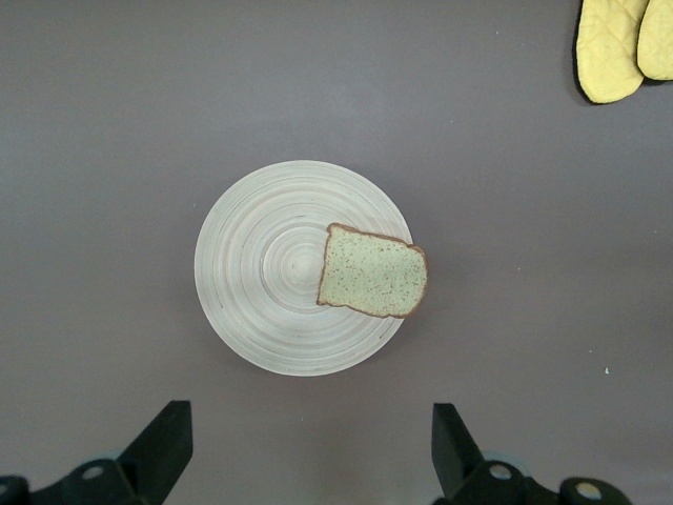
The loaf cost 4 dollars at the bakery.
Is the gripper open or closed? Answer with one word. Open
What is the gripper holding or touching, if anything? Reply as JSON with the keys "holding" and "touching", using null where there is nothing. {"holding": null, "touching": null}
Camera-to-plate at pixel 289,337 range? Use millimetres. That's 585 millimetres.
Estimate the distance from the camera to pixel 255,152. Use millimetres. About 554 millimetres.
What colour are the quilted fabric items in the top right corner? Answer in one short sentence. They are yellow.
Are the camera and the bread at pixel 374,276 less than 1300 millimetres apart? yes
For the log: distance between the plate at pixel 289,337 and the bread at pixel 374,276? Use millimetres. Roughly 154 millimetres in a straight line.
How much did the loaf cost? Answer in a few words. 4 dollars
